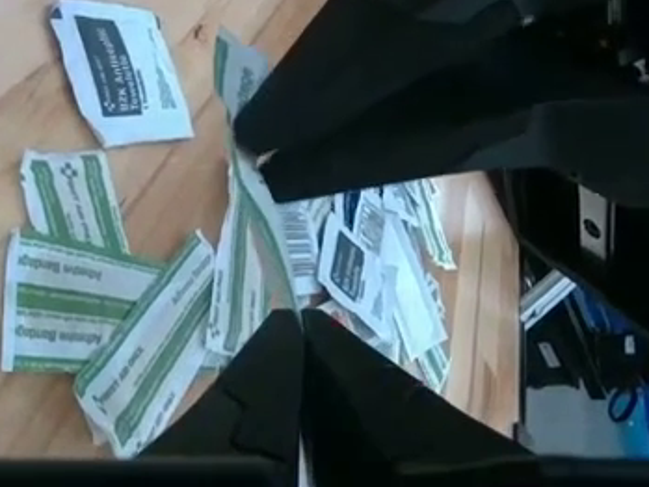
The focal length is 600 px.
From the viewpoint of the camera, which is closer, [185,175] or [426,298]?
[185,175]

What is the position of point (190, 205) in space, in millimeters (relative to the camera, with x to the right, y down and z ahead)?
(-53, -15, 231)

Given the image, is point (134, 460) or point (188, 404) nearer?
point (134, 460)

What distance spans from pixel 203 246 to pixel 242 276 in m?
0.024

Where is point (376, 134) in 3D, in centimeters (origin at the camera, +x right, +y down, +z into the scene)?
(1.0, -2.1, 11.9)

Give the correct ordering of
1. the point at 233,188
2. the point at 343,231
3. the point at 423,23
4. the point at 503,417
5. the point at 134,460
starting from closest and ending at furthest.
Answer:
the point at 134,460 → the point at 423,23 → the point at 233,188 → the point at 343,231 → the point at 503,417

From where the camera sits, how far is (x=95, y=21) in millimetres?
206

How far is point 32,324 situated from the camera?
158mm

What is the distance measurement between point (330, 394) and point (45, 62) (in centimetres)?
15.9

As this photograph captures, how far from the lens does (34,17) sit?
18.4 centimetres

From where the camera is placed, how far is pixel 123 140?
20.5cm

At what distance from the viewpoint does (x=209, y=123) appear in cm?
25.5

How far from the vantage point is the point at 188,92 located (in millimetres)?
247

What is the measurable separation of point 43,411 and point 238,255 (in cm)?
10.6

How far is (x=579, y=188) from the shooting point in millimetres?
176

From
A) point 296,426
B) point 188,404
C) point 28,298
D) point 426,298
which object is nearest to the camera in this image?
point 296,426

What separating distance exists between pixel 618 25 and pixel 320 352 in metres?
0.094

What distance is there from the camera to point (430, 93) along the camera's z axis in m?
0.124

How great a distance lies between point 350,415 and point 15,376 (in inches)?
4.63

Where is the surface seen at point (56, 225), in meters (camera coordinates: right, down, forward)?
(-0.081, -0.005, 0.172)

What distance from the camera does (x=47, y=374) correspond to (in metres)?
0.160

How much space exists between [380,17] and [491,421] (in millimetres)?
427
